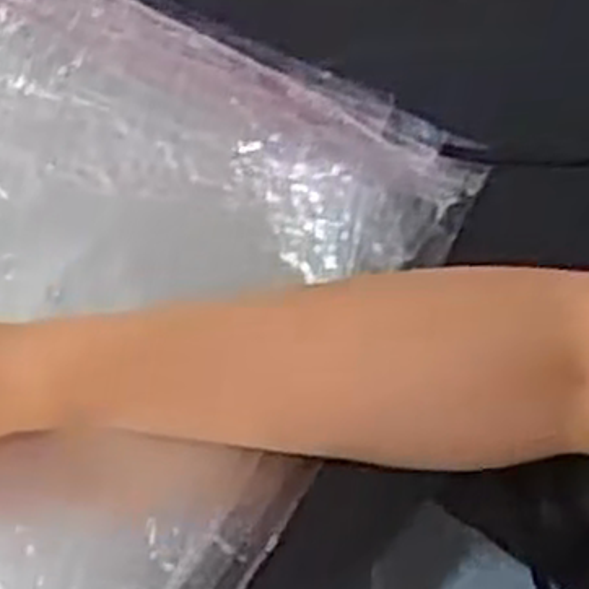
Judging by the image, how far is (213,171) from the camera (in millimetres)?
537

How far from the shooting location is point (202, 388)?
462 mm

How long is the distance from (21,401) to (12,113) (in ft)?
0.486

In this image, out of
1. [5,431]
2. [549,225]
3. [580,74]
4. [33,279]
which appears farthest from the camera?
[580,74]

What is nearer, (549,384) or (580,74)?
(549,384)

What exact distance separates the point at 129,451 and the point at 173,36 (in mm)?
185

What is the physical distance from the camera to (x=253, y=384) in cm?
46.8

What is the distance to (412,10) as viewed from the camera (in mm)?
647

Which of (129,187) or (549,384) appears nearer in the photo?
(549,384)

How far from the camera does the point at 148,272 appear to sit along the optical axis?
521mm

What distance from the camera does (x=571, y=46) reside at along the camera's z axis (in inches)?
25.87

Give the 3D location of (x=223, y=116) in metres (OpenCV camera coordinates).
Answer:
(-0.030, -0.076, 0.545)

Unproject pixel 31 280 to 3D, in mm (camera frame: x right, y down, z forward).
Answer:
(-104, -5, 509)

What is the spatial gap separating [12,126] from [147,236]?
0.076m

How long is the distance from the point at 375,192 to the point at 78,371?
0.159 m

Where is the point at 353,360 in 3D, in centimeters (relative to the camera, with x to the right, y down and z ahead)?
(2.1, 2.4, 47.3)

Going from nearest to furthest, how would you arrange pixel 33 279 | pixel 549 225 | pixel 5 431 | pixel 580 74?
pixel 5 431, pixel 33 279, pixel 549 225, pixel 580 74

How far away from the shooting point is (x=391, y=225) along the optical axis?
1.786 ft

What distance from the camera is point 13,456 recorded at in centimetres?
46.3

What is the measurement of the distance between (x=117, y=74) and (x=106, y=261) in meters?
0.088

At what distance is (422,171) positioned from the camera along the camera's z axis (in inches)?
21.46

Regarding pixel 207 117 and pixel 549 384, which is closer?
pixel 549 384

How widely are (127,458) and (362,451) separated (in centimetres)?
8.6
